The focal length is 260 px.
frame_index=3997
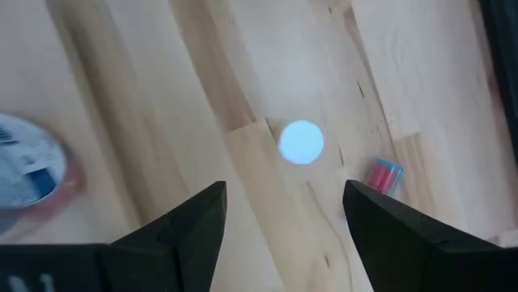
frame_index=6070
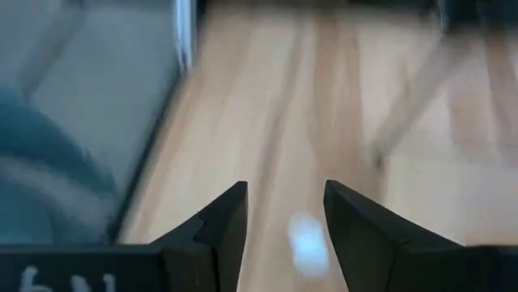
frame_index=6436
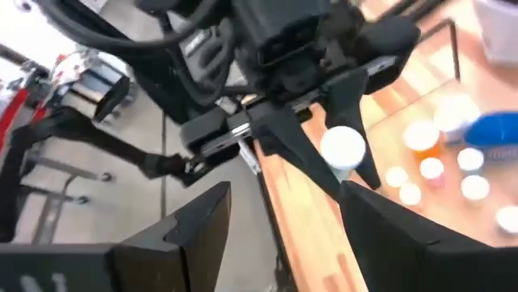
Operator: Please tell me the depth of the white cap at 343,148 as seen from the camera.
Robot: 15.7cm
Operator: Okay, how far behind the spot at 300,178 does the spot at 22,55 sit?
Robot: 276.2cm
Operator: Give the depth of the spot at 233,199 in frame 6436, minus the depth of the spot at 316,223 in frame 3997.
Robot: 156.2cm
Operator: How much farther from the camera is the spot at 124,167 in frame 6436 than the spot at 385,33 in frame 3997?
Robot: 280.8cm
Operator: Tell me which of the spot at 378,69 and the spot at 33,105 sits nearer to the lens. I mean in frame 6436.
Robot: the spot at 378,69
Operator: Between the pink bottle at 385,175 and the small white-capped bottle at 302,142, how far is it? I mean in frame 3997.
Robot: 10.0cm
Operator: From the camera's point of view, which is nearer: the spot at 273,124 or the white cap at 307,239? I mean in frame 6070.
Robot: the white cap at 307,239
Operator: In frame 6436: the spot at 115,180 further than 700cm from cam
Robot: no
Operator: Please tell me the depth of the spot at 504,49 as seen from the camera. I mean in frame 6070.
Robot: 29.6cm
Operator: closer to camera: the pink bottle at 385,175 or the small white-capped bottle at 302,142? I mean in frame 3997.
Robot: the small white-capped bottle
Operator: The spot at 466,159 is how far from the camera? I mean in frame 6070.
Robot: 25.7cm
